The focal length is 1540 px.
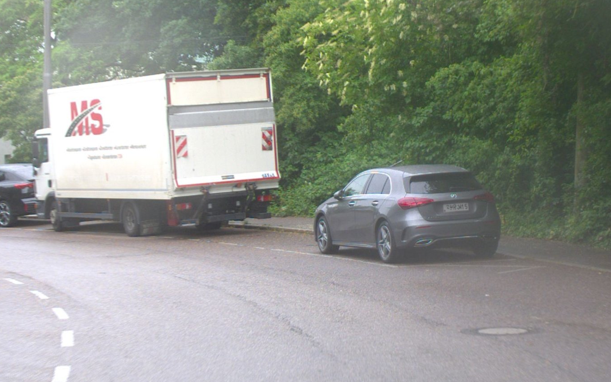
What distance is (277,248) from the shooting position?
27.0 metres

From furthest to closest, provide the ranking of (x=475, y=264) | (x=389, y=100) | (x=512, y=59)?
(x=389, y=100), (x=512, y=59), (x=475, y=264)

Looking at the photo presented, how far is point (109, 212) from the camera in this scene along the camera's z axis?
3453 centimetres

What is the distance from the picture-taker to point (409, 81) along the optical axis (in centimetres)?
3072

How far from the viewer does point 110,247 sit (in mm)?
29549

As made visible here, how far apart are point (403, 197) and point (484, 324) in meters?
8.77

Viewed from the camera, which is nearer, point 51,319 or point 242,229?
point 51,319

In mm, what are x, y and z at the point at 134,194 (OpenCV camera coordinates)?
(-3694, 67, 33257)

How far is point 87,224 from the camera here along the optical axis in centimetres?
3767

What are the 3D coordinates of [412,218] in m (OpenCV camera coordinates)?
(1.59, 0.41, 22.93)

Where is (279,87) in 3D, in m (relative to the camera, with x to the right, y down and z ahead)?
(-0.54, -2.14, 32.13)

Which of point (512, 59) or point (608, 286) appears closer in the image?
point (608, 286)

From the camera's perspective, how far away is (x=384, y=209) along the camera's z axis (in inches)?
936

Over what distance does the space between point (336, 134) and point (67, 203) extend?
673 cm

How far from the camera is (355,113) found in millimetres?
37460

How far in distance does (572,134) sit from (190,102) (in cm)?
932

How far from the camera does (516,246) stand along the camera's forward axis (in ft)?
79.1

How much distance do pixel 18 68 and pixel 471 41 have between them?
42.3 metres

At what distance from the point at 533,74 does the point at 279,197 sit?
691cm

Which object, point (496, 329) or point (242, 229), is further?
point (242, 229)

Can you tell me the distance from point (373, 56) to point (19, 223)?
1209 centimetres

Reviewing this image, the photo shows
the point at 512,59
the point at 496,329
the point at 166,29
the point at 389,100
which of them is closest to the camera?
the point at 496,329

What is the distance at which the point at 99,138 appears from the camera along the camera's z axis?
34716 mm
